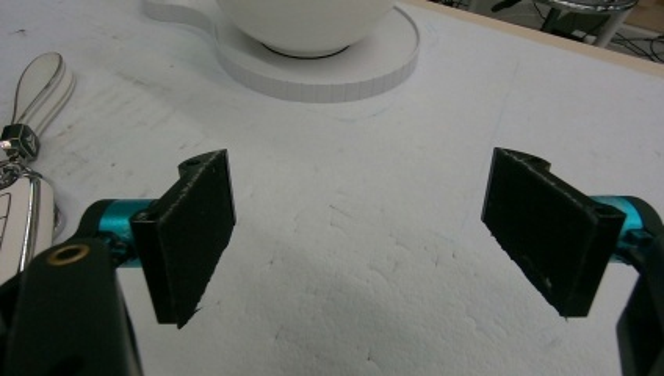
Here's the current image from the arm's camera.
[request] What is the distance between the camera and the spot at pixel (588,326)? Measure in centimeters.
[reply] 14.4
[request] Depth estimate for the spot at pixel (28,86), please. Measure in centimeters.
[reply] 20.8
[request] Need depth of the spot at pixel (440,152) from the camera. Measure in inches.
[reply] 8.2
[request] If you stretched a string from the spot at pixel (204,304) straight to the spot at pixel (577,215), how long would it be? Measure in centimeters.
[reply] 13.4
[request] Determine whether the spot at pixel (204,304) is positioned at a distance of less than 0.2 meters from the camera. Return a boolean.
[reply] true
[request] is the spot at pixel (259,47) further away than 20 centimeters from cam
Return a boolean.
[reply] true
